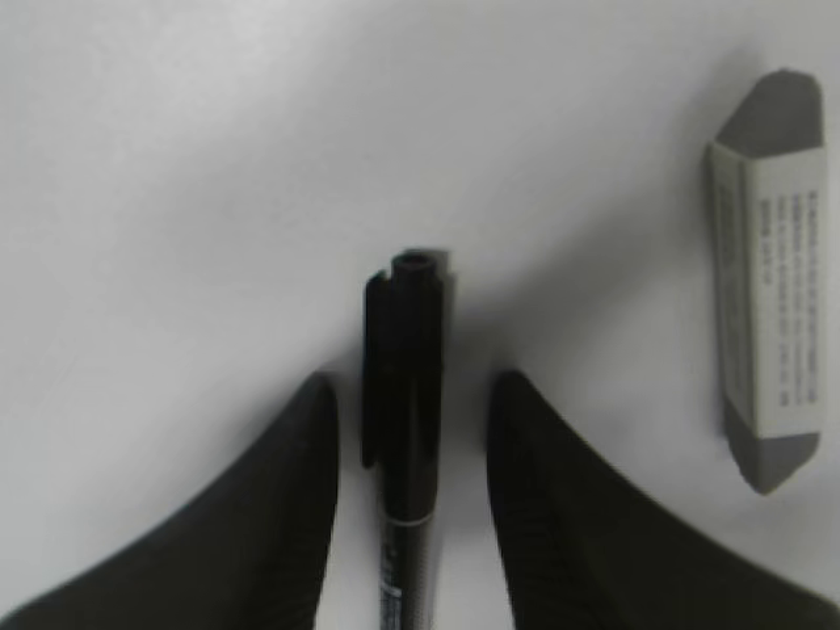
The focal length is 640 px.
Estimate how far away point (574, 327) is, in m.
0.105
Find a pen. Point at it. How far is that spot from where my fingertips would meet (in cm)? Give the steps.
Where the fingertips would meet: pixel (416, 427), depth ≈ 12.1 cm
Pen: pixel (403, 433), depth ≈ 10.7 cm
Forward = object depth − fingertip depth = 10.7 − 12.1 = -1.4 cm
Right of the fingertips ≈ -0.2 cm
Down from the fingertips ≈ -0.2 cm
Total distance = √(forward² + right² + down²) = √((-1.4)² + (-0.2)² + (-0.2)²) = 1.4 cm
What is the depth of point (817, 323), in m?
0.088
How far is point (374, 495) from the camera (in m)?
0.122
